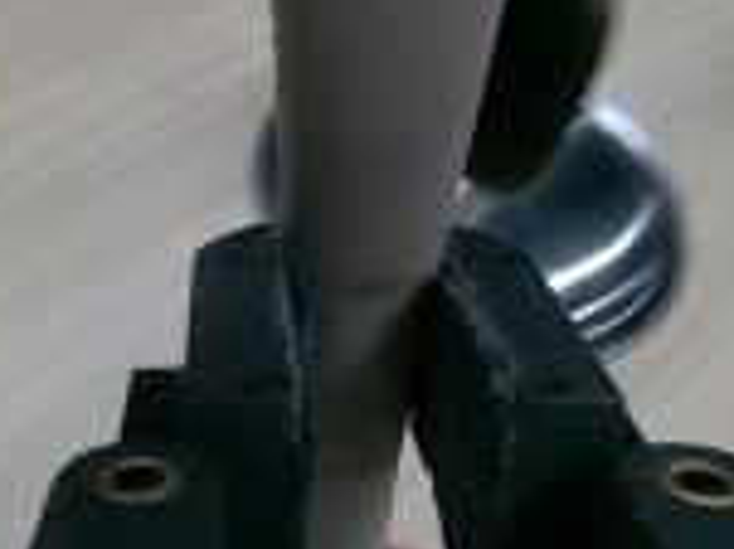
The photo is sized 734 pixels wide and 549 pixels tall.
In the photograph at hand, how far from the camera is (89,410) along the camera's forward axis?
0.931ft

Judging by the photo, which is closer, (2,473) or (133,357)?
(2,473)

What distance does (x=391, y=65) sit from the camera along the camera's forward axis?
74 mm

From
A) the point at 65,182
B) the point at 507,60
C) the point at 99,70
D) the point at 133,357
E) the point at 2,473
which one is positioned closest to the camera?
the point at 507,60

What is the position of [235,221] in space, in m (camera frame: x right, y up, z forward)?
(-0.043, 0.017, 0.337)

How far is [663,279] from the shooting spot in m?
0.355

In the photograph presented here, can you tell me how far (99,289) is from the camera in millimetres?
309

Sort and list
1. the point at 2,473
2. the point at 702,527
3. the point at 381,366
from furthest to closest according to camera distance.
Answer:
the point at 2,473, the point at 381,366, the point at 702,527

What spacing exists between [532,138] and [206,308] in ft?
0.526

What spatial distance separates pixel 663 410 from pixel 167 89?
19.5 centimetres

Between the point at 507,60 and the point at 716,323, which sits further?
the point at 716,323

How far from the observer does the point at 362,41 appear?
0.238 ft

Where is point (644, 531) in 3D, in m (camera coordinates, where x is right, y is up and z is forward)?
(0.017, -0.016, 0.069)

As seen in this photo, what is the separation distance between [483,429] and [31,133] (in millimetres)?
294

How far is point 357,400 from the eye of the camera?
102 mm

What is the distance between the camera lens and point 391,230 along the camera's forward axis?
0.088 metres

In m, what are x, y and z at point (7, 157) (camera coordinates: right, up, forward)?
(-0.117, 0.038, 0.334)

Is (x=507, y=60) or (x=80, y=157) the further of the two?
(x=80, y=157)

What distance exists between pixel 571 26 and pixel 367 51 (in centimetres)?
15.8

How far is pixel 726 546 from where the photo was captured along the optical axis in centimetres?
6.8

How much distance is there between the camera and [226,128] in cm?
36.3

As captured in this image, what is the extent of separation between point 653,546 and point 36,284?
26.4cm

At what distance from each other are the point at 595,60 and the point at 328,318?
147 millimetres
